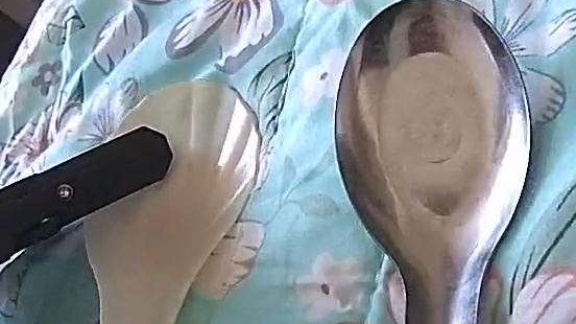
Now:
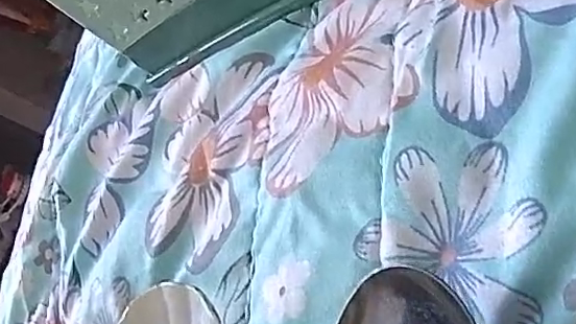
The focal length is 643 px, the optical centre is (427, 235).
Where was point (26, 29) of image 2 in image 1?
out of view
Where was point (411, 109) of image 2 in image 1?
out of view
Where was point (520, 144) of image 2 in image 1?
out of view
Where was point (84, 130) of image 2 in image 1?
out of view
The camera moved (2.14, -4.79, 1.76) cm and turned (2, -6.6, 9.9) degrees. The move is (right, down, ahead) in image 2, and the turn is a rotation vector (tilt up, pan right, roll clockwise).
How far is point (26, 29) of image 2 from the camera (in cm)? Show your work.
Match in image 1: out of view, so can't triangulate
Depth ~ 92.1 cm
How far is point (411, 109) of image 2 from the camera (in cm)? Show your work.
Match in image 1: out of view, so can't triangulate
Depth ~ 14.7 cm
